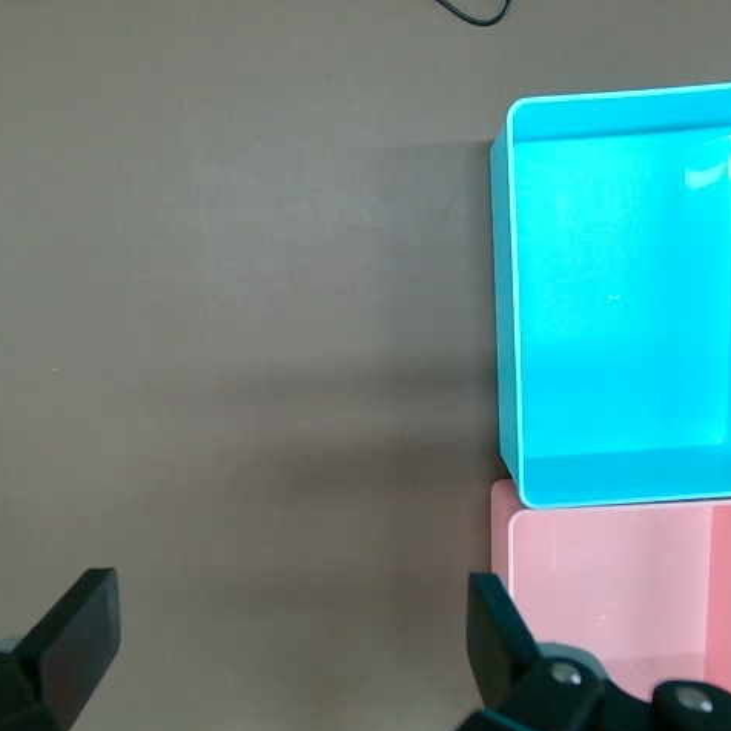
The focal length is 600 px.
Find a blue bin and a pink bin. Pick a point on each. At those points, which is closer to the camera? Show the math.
Blue bin: at (661, 214), depth: about 54.1 cm
Pink bin: at (678, 590), depth: about 60.0 cm
Compare the depths: 54.1 < 60.0
Closer to the camera: blue bin
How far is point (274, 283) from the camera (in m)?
0.560
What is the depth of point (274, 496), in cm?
59.3
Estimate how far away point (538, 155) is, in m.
0.534
